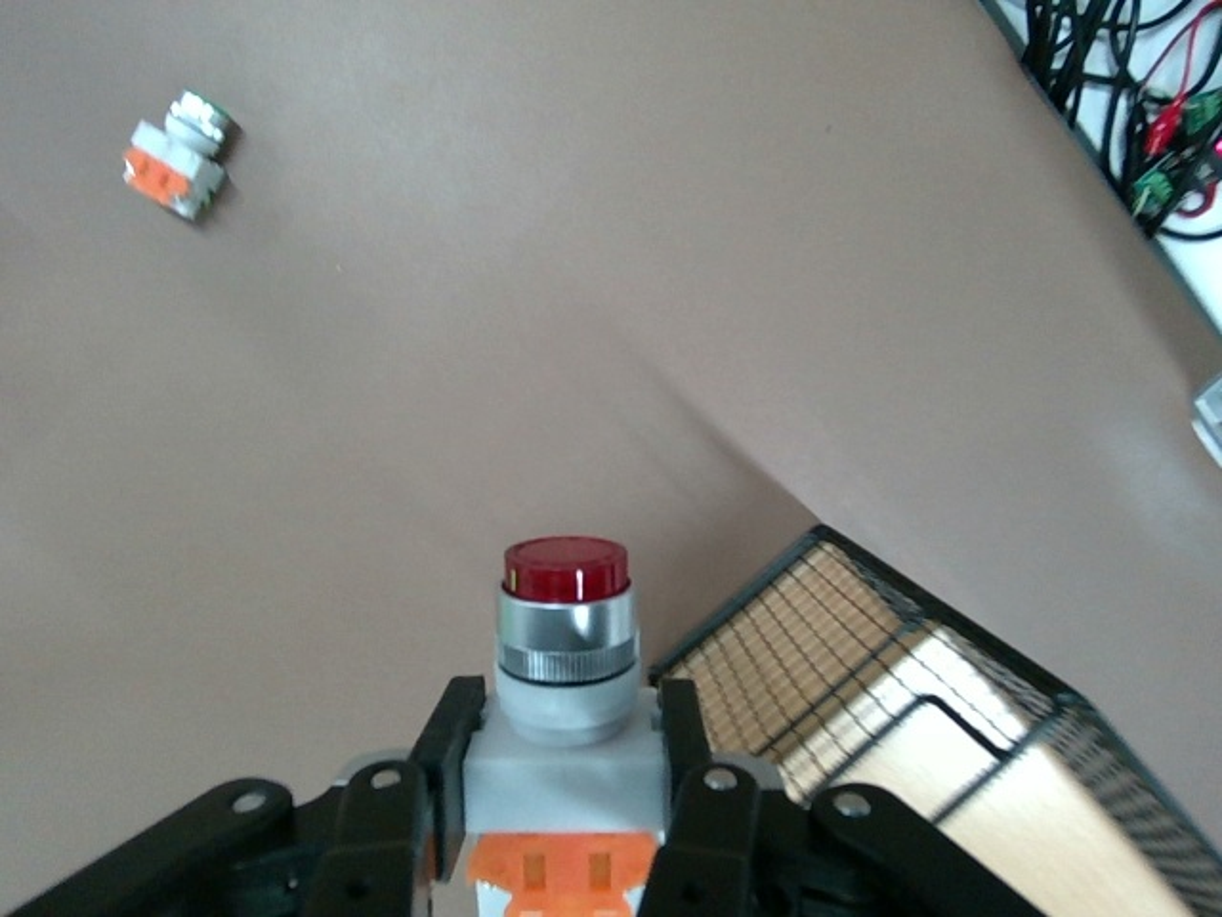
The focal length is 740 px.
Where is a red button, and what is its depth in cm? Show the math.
Position in the image: (562, 568)
Edge pixels: (505, 570), (627, 570)
Apparent size = 627 − 505 = 122 px
Real size ≈ 2.3 cm
Depth = focal length × real size ÷ apparent size = 740 × 2.3 ÷ 122 = 14.0 cm
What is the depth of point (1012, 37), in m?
0.46
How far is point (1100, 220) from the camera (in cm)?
47.8
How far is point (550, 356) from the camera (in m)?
0.47
